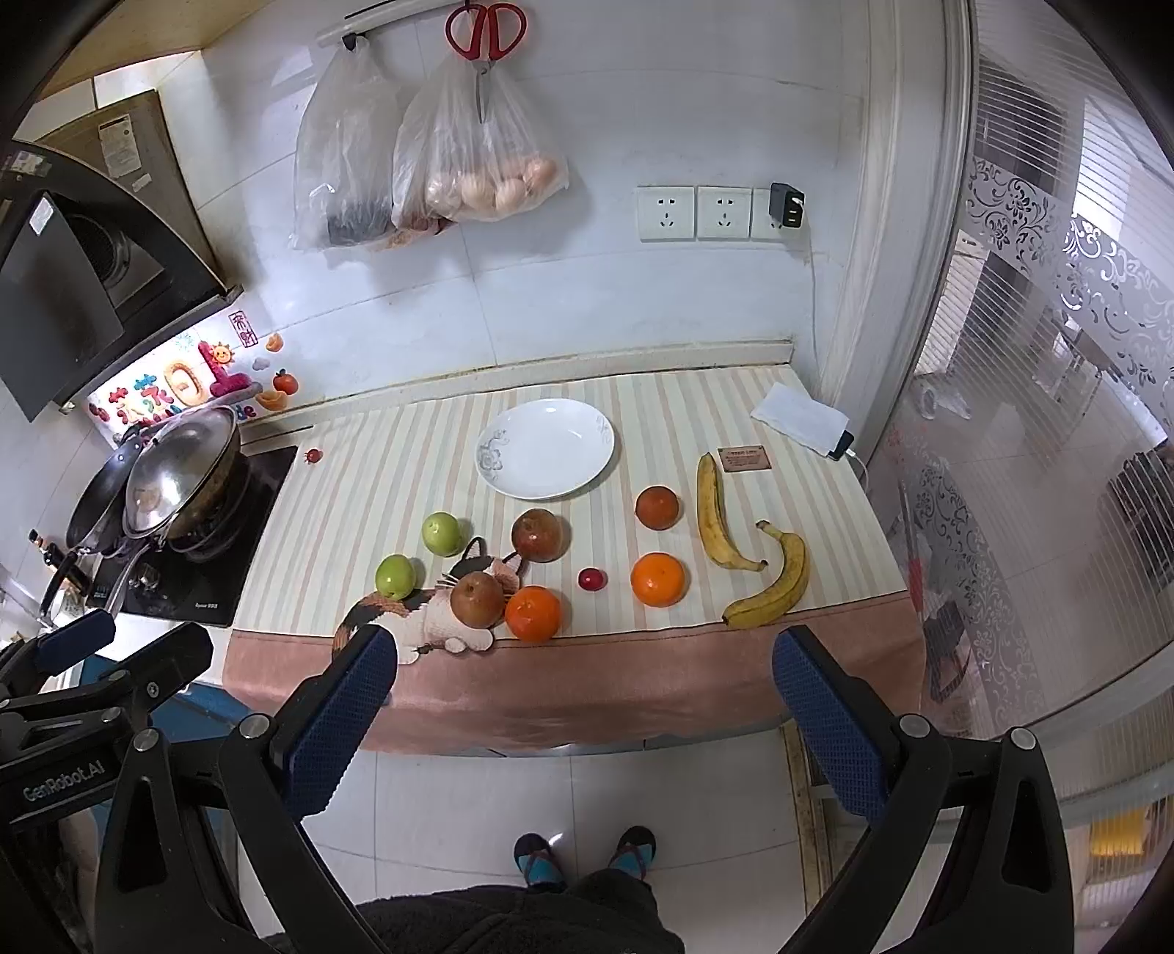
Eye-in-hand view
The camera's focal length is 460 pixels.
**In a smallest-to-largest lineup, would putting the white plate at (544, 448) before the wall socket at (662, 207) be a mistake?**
yes

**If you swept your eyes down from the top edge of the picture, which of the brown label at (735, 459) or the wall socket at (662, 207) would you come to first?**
the wall socket

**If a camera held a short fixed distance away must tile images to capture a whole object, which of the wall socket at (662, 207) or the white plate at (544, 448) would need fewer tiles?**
the wall socket

